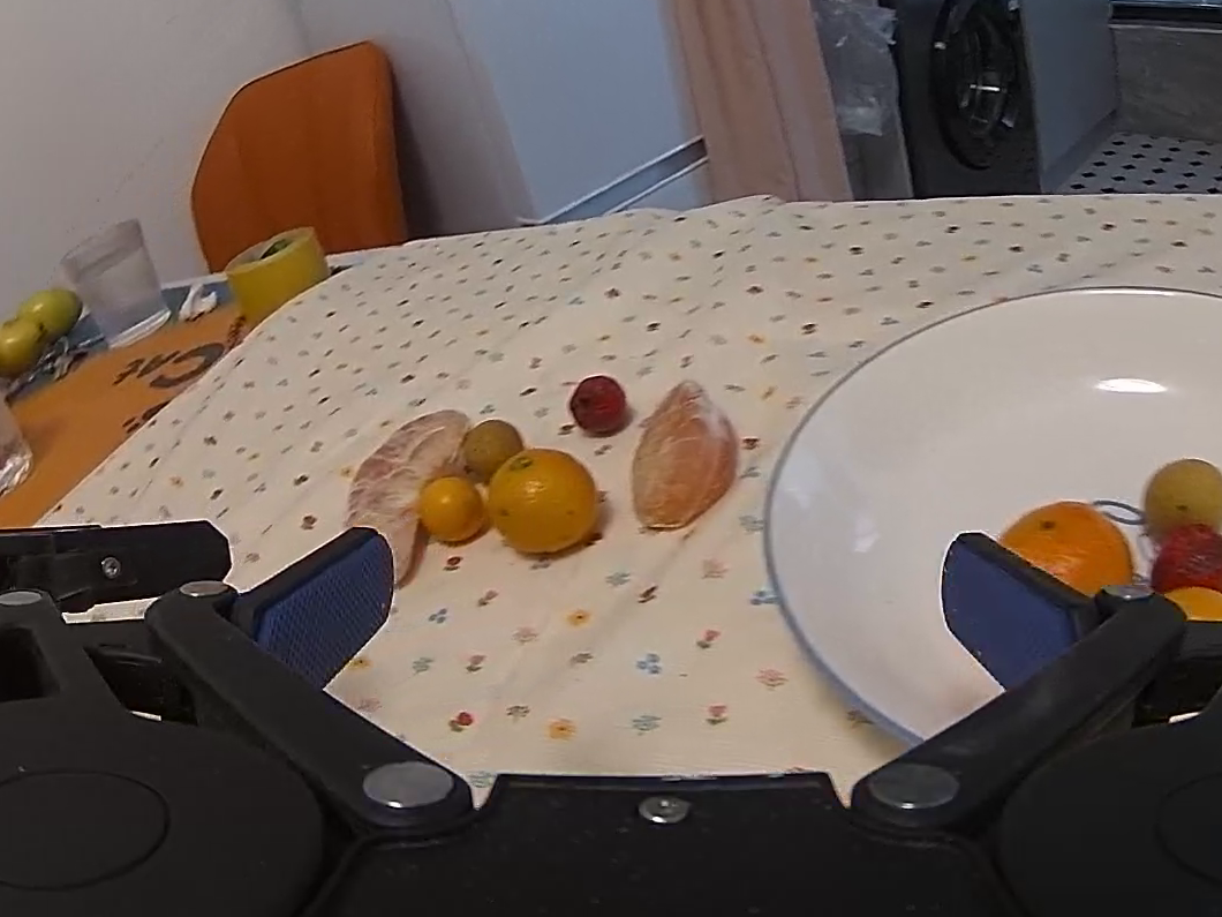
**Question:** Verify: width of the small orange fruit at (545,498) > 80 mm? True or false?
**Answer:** false

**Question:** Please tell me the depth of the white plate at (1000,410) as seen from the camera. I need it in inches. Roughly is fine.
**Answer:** 11 in from the camera.

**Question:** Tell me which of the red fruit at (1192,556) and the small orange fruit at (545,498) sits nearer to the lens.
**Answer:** The red fruit is closer.

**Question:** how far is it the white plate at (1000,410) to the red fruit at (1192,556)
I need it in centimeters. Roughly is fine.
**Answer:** They're about 10 cm apart.

